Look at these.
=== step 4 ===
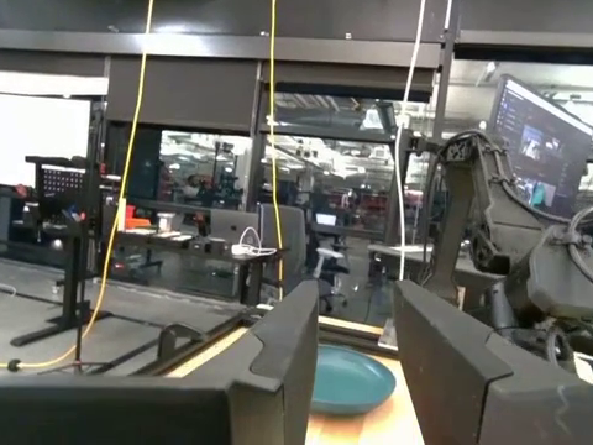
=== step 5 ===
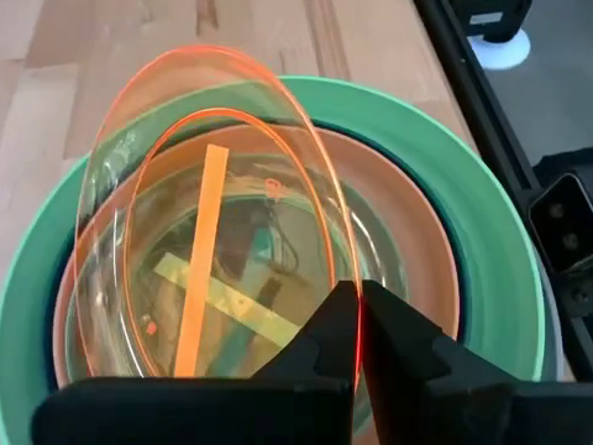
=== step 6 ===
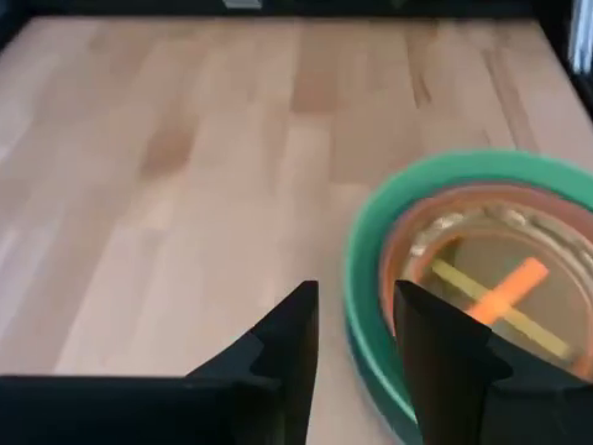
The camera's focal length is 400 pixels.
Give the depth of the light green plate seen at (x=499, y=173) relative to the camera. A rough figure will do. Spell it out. thirty-two centimetres
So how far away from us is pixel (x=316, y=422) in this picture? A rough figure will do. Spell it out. twenty-six centimetres
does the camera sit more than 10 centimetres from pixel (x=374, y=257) yep
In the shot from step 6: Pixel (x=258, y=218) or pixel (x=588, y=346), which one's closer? pixel (x=588, y=346)
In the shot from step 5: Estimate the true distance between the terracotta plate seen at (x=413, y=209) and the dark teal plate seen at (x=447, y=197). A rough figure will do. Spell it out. three centimetres
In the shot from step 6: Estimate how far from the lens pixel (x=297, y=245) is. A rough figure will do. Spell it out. thirty-four centimetres
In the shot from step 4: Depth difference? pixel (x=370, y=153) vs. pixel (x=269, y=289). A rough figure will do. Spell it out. seventy-five centimetres
